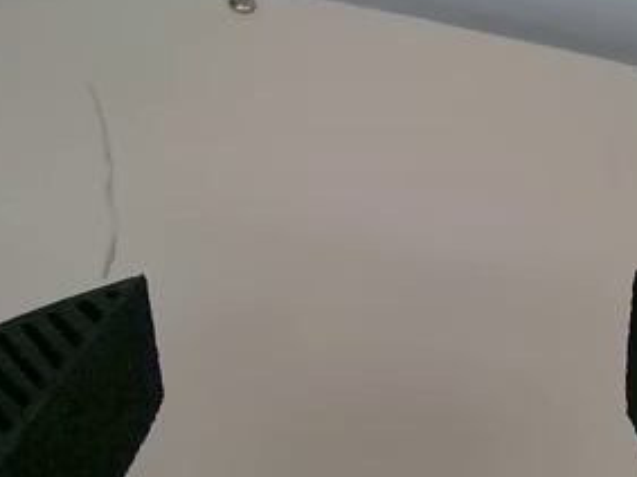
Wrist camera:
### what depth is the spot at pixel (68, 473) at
Approximately 114 millimeters.

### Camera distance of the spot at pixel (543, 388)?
Approximately 354 millimeters.

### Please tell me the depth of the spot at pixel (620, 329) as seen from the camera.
Approximately 383 millimeters.

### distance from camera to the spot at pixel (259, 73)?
Approximately 434 millimeters.

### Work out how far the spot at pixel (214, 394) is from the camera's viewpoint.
Approximately 323 millimeters.

